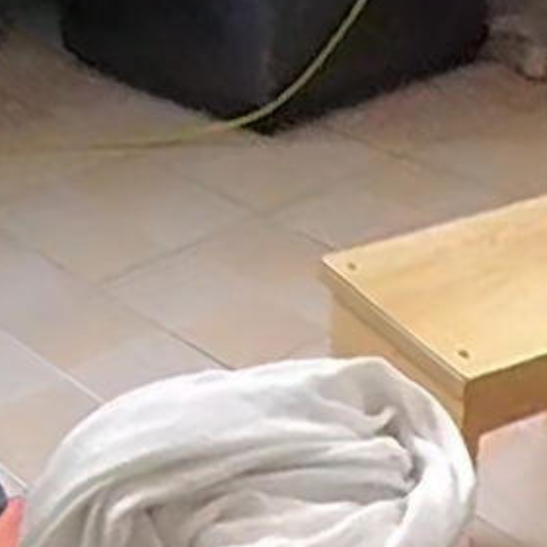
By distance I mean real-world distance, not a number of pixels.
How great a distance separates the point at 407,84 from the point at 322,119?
0.164 metres

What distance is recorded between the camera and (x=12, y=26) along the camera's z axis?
2149 millimetres

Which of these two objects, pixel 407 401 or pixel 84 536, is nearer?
pixel 84 536

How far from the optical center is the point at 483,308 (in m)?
1.039

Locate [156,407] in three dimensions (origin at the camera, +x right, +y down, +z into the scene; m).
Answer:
(-0.058, 0.067, 0.613)

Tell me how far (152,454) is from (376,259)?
21.90 inches

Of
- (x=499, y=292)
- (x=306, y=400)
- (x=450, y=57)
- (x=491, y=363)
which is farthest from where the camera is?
(x=450, y=57)

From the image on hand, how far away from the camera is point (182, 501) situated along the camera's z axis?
583mm

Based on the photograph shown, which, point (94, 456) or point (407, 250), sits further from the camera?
point (407, 250)

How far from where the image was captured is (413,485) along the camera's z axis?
2.175 feet

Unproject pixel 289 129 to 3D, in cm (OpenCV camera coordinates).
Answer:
(2.6, -23.6, 206.7)

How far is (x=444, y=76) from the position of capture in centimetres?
215.8

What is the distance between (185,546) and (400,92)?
5.350 ft

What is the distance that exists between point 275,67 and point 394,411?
1.410 m

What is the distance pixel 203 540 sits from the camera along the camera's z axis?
23.28 inches

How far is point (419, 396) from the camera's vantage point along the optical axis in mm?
705

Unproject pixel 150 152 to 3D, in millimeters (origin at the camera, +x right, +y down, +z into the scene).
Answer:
(-201, -196, 2045)

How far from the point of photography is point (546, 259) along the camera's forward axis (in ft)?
3.647

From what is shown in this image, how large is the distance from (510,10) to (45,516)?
1.953 metres

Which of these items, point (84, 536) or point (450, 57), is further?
point (450, 57)

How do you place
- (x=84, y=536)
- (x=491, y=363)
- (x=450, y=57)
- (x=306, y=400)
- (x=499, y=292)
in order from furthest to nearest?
(x=450, y=57), (x=499, y=292), (x=491, y=363), (x=306, y=400), (x=84, y=536)

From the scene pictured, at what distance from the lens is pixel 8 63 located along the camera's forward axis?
216.6 centimetres

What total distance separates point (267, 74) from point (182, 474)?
5.024ft
